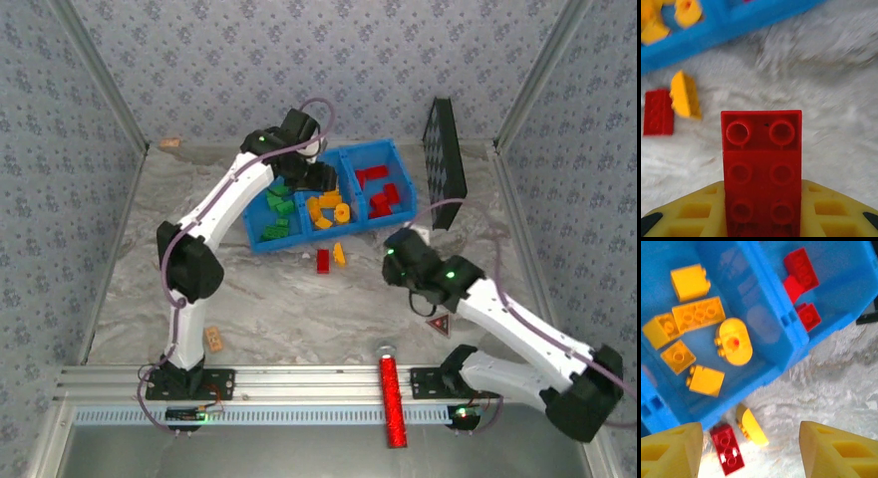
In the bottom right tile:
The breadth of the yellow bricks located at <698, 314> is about 34 mm.
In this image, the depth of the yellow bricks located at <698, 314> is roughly 258 mm.
